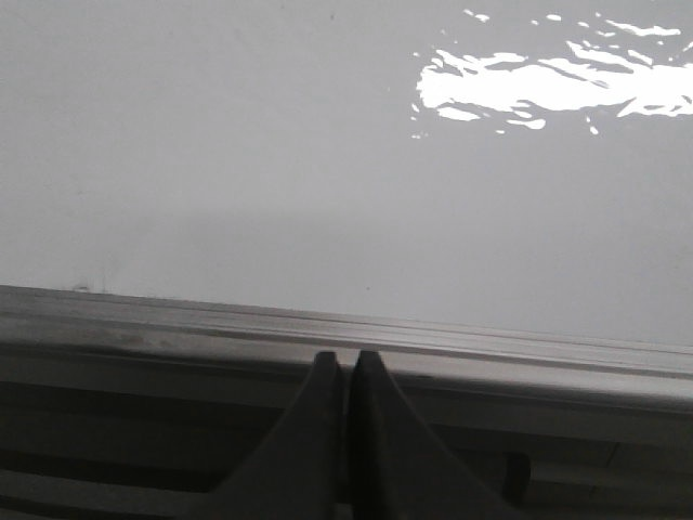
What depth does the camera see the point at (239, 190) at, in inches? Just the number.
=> 7.7
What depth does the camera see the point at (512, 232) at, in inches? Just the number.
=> 7.4
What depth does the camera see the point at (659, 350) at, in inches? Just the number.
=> 7.1
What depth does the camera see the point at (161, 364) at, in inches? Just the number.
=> 7.2
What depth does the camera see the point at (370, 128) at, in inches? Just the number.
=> 7.8
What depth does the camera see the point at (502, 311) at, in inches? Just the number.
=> 7.3
